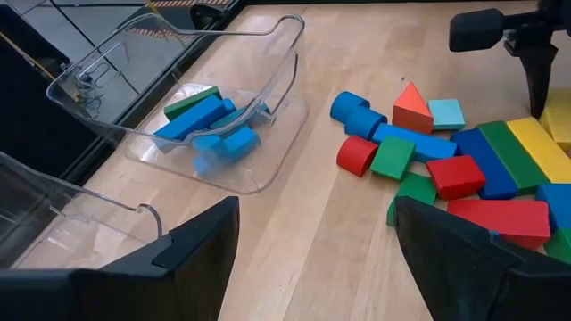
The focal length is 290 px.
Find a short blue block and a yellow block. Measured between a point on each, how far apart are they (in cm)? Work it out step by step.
Short blue block: pixel (348, 101), depth ~ 31.9 cm
Yellow block: pixel (550, 157), depth ~ 23.8 cm
Difference across the image ~ 16.4 cm
Depth difference = 31.9 - 23.8 = 8.1 cm
Total distance = sqrt(difference across the image**2 + depth difference**2) = sqrt(16.4**2 + 8.1**2) = 18.3 cm
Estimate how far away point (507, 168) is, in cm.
24.0
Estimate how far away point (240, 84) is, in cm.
41.6
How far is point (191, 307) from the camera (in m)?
0.069
